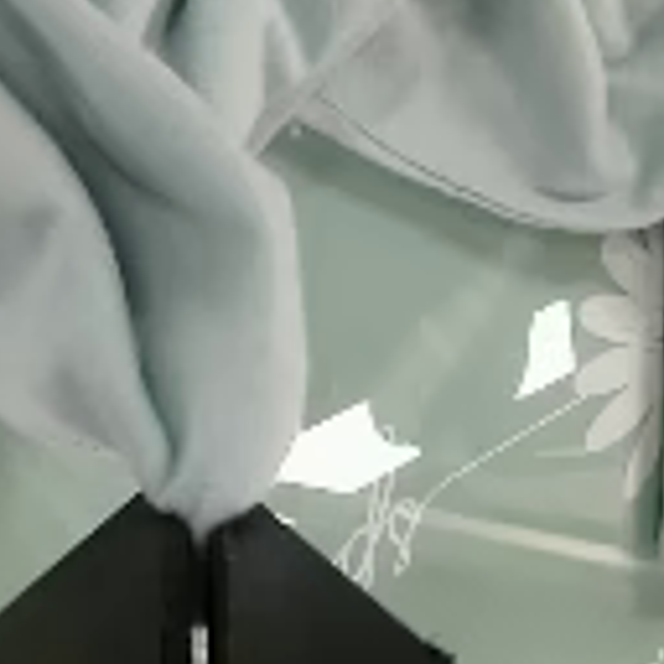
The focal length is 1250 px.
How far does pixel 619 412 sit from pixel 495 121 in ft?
0.389

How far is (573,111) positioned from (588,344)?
85 mm

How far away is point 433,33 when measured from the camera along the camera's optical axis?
11.93 inches

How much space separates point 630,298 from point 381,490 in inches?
4.12

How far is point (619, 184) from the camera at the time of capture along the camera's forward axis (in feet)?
1.134

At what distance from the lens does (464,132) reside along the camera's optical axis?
1.045 ft

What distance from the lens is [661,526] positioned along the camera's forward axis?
0.420 meters

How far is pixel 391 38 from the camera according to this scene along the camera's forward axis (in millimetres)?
297

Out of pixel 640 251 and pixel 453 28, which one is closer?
pixel 453 28

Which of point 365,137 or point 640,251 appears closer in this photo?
point 365,137

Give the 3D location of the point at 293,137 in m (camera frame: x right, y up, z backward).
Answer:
(-0.009, 0.046, -0.297)

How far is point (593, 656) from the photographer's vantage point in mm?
414

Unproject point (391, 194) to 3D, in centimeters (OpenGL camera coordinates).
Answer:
(1.5, 3.5, -32.1)

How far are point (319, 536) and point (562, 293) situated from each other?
103 millimetres

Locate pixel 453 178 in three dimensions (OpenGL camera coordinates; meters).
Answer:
(0.031, 0.039, -0.322)

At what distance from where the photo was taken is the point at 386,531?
0.344 meters

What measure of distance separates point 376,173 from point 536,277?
69mm

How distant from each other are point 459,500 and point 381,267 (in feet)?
0.254

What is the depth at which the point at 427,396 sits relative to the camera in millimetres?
344

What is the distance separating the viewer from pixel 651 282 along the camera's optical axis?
1.285ft
